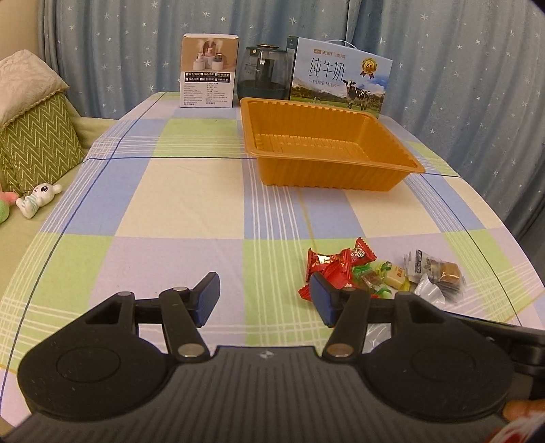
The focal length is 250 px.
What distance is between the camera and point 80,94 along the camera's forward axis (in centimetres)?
94.9

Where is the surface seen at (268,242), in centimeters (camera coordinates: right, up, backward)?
(0.2, -2.8, -27.2)

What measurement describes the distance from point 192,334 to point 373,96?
2.385 feet

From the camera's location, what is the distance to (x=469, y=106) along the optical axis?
2.267 feet

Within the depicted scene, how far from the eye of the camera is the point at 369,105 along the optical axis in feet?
2.048

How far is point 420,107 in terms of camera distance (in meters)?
0.757

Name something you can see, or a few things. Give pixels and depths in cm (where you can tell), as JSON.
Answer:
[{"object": "milk carton box", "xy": [338, 77], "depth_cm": 56.8}, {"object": "dark glass jar", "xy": [264, 77]}, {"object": "orange tray", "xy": [326, 146], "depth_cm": 46.6}, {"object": "white product box", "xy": [208, 69], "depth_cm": 52.2}, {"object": "small toy rabbit", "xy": [39, 197]}, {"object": "green cushion", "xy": [34, 136]}]

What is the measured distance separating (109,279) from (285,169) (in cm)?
24.3

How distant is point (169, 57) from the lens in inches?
32.59

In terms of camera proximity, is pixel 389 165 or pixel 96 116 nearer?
pixel 389 165

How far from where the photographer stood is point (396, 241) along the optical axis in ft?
0.975

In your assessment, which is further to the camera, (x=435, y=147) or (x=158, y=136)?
(x=435, y=147)

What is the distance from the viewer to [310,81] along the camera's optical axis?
0.571 m

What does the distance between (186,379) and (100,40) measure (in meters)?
1.329

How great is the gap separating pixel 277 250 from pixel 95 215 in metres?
0.226

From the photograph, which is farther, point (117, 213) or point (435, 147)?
point (435, 147)

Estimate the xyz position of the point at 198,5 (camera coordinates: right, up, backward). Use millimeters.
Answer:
(-247, 772, -669)

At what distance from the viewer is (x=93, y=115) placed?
3.398 ft
